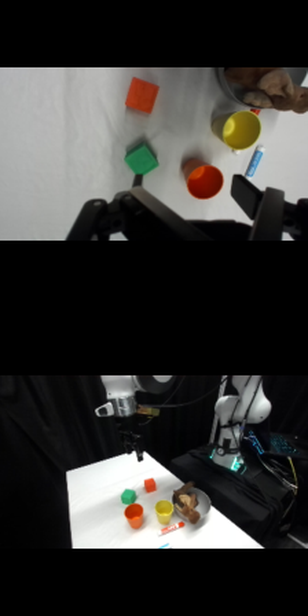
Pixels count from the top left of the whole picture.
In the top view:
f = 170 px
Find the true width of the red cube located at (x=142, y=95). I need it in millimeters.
54 millimeters.
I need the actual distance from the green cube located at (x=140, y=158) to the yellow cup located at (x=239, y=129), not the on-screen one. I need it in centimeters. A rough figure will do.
24 centimeters.
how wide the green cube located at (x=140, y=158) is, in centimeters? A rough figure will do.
6 centimeters.
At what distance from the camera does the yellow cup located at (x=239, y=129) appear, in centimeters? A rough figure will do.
40 centimeters.
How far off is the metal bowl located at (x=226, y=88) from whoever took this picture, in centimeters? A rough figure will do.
35 centimeters.
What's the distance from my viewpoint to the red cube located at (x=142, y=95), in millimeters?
333 millimeters.
